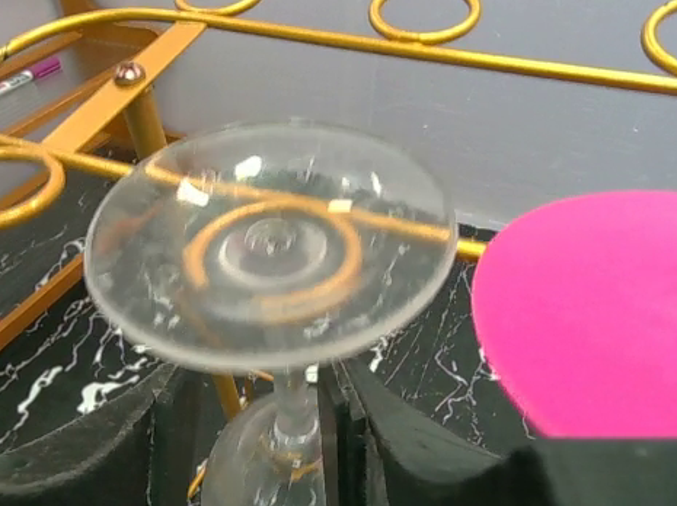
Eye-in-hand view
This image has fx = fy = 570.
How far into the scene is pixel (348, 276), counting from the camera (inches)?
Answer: Roughly 3.9 inches.
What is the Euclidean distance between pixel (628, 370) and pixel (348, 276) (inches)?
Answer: Roughly 1.8 inches.
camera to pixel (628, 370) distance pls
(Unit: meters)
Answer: Roughly 0.090 meters.
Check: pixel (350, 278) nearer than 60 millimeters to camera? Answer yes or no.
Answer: No.
